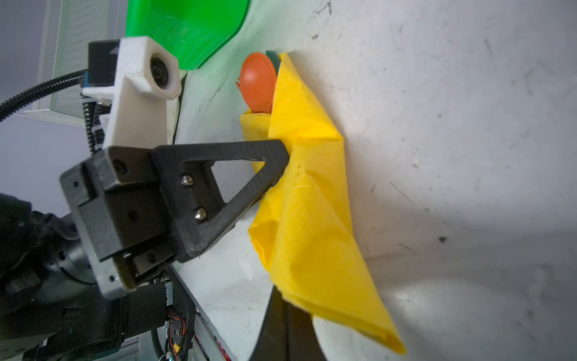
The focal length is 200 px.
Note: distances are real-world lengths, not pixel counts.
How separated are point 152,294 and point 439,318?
0.366 meters

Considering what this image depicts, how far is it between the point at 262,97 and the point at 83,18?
47.9 cm

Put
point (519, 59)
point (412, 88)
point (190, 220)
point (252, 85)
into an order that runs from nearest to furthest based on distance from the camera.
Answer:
1. point (519, 59)
2. point (412, 88)
3. point (190, 220)
4. point (252, 85)

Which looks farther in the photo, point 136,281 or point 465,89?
point 136,281

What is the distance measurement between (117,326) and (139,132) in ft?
0.898

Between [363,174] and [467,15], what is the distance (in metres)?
0.072

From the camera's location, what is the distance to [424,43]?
9.1 cm

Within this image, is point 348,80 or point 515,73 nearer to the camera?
point 515,73

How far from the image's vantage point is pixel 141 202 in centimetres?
11.0

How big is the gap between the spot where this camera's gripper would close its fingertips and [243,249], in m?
0.107

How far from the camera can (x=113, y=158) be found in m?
0.098

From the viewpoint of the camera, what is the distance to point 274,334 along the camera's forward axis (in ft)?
0.212

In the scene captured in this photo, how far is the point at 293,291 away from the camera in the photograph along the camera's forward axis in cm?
6.9

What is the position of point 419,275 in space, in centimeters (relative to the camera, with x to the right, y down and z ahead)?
(5.7, 4.0, 8.6)

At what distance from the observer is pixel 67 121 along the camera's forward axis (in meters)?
0.405

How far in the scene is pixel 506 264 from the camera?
0.223 feet

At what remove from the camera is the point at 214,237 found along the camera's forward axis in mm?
120

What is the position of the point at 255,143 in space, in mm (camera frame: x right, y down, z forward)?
(-18, -18, 126)

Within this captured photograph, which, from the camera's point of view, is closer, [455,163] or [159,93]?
[455,163]

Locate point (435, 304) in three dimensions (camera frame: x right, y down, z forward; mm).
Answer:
(61, 49, 82)

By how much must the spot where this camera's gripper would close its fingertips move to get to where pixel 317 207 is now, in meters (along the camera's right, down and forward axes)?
(0.015, -0.038, -0.008)

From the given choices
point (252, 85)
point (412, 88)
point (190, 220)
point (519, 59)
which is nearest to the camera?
point (519, 59)

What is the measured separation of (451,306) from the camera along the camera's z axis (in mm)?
78

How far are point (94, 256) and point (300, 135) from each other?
0.118 metres

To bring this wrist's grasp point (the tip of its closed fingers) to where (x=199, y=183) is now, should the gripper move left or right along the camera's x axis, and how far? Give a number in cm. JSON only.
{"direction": "left", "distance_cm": 5.4}

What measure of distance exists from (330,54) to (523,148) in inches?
4.08

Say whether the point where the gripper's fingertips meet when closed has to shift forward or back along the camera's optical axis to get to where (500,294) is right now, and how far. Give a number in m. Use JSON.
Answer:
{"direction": "back", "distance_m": 0.026}
